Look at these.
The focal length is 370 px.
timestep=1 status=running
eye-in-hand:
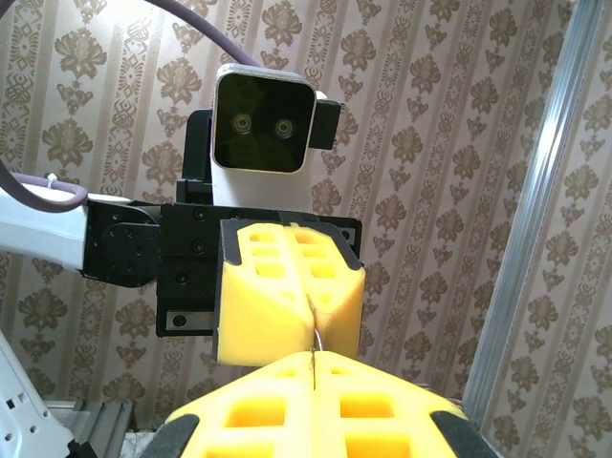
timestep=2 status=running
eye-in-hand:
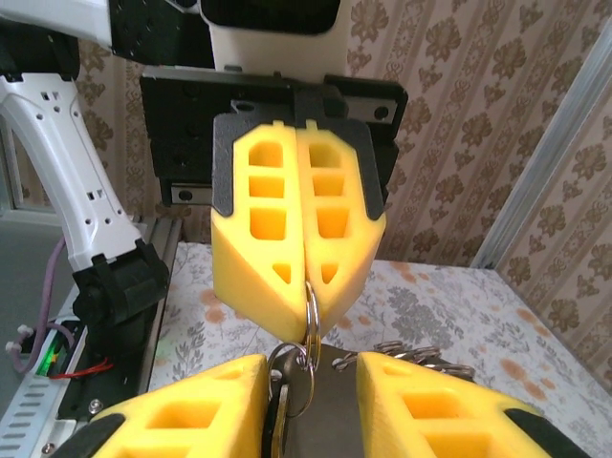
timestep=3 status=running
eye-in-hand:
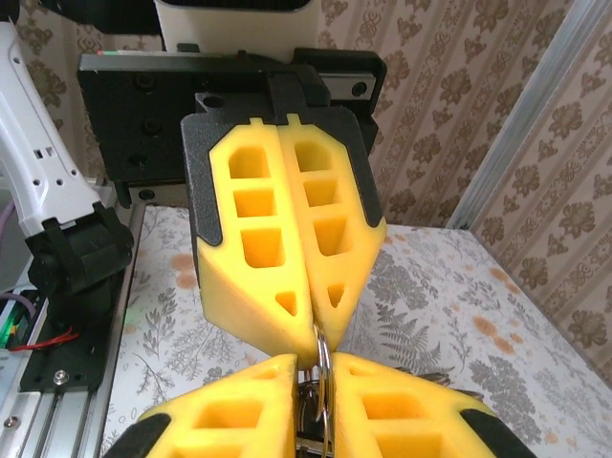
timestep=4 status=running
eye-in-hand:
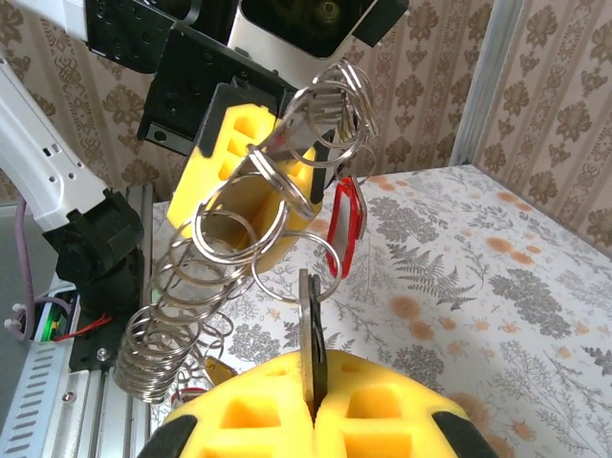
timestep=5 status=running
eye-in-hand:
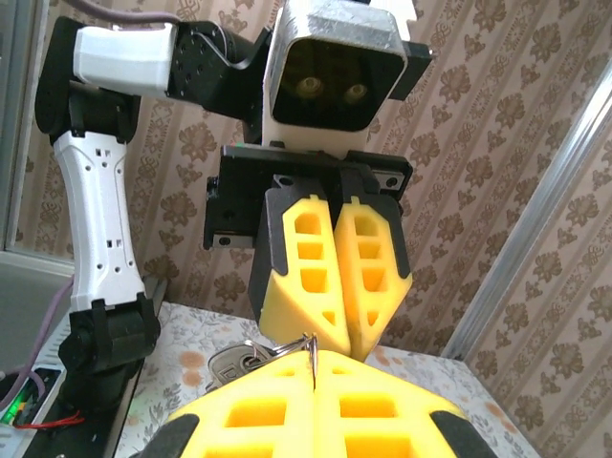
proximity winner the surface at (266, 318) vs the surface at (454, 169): the surface at (266, 318)
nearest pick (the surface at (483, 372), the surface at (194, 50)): the surface at (194, 50)
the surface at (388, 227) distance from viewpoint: 15.7 cm
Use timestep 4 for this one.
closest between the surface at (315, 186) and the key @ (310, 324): the key @ (310, 324)
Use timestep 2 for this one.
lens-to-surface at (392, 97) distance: 15.3 cm
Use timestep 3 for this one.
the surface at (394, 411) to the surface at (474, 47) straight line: 77.1 cm
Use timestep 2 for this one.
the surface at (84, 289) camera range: 37.7 cm
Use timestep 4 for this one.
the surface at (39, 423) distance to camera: 35.7 cm
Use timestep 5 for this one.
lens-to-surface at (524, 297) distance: 83.6 cm
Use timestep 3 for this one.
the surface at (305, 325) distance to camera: 8.7 cm
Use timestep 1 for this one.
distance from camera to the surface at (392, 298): 76.5 cm
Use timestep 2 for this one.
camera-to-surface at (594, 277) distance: 68.7 cm
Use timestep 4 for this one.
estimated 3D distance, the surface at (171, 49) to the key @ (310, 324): 13.6 cm
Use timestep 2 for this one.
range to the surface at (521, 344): 66.0 cm
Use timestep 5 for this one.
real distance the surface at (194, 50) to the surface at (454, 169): 64.7 cm
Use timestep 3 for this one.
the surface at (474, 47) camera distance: 68.3 cm
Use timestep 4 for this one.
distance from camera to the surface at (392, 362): 42.7 cm
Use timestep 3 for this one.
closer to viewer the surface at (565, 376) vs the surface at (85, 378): the surface at (85, 378)
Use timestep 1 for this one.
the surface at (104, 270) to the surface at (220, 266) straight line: 16.5 cm
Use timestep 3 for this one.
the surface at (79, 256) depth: 35.2 cm
